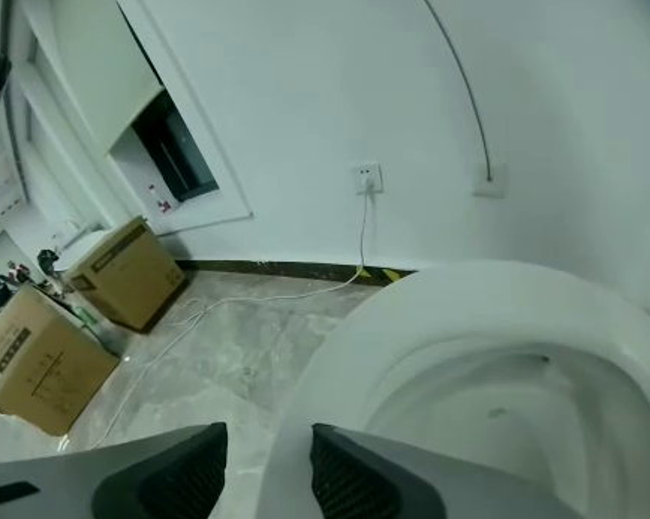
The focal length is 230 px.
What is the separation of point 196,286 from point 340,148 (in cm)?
110.3

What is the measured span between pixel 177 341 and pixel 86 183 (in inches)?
76.76

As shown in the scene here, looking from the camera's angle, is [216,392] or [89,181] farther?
[89,181]

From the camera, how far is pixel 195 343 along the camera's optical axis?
0.878m

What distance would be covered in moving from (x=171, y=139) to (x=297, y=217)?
104.9 centimetres

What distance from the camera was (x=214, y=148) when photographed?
0.793 m

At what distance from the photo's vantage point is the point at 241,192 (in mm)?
891

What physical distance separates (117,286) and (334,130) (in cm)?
120.5

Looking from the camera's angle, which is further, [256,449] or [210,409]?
[210,409]

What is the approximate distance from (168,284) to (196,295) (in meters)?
0.208

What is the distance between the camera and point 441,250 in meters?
0.731

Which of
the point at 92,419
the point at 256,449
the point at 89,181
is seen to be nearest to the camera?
the point at 256,449

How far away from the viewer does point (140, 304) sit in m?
0.972

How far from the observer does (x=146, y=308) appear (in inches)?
39.56

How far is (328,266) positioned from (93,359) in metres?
1.317

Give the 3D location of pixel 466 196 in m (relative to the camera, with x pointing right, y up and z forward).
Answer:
(0.388, 0.180, 0.609)

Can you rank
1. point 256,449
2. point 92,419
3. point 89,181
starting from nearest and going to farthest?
point 256,449, point 92,419, point 89,181

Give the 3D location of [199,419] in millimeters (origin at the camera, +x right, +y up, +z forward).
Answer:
(-429, -565, 590)

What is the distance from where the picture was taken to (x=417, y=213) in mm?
700

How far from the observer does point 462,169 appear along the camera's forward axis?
1.890 feet

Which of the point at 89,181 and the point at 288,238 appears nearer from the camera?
the point at 288,238

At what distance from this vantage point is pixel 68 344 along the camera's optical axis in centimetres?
59.6

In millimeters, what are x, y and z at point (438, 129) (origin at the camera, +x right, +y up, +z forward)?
(288, 329, 546)
